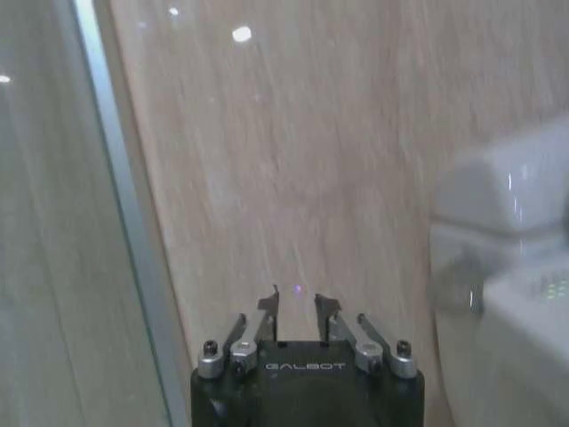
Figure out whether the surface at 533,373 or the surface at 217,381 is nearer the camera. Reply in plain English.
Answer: The surface at 217,381 sits closer.
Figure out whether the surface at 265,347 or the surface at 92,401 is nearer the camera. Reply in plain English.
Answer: The surface at 265,347 sits closer.
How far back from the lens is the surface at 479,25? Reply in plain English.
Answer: 404 mm from the camera.
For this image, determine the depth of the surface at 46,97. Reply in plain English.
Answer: Somewhere near 427 mm.
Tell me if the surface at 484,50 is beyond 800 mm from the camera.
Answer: no
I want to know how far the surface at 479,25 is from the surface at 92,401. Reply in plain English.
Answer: 712 mm
